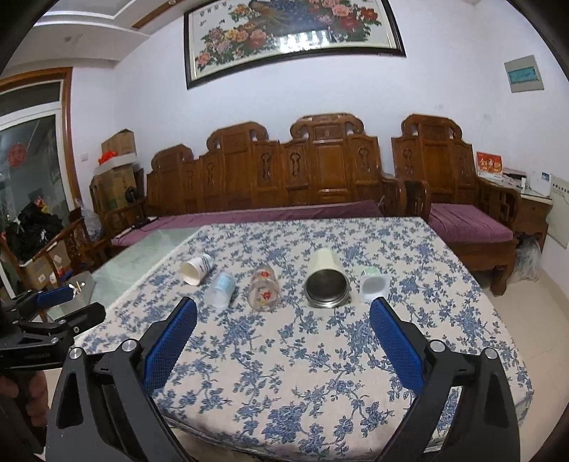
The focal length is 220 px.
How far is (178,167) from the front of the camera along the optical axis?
174.8 cm

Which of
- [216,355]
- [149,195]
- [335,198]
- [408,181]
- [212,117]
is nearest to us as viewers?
[216,355]

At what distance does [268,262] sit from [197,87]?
1.773 metres

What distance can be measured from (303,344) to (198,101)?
6.445ft

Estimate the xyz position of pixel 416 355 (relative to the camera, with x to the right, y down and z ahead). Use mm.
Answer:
(51, 45, 64)

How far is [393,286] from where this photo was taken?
1.463ft

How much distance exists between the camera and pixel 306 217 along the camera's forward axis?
128.4 cm

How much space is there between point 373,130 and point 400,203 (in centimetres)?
78.8

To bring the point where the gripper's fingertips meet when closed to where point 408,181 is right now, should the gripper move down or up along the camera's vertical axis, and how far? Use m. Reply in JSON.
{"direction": "up", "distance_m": 0.325}

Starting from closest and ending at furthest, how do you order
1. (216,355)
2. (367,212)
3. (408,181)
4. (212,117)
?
(216,355) < (408,181) < (367,212) < (212,117)

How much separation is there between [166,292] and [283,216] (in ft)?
3.057

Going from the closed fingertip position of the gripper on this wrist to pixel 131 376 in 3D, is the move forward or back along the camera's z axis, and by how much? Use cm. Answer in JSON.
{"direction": "back", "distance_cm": 7.9}

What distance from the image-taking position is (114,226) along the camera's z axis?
1.558 meters

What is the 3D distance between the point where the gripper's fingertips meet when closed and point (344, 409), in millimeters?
229

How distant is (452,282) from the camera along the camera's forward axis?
0.404m

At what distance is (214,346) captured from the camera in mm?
356

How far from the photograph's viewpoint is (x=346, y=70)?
3.887ft

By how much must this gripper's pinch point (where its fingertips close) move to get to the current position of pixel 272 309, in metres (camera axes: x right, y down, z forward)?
(-0.024, 0.110, 0.313)

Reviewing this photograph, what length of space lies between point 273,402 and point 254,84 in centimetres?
183.9

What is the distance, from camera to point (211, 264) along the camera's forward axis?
610 mm

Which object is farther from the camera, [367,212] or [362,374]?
[367,212]

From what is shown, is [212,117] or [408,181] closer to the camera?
[408,181]

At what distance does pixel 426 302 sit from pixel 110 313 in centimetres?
79.0

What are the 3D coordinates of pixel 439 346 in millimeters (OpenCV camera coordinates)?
(62, 42, 63)

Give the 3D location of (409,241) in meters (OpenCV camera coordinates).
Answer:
(0.407, 0.006, 0.622)

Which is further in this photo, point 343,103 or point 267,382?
point 343,103

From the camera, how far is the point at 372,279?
0.405m
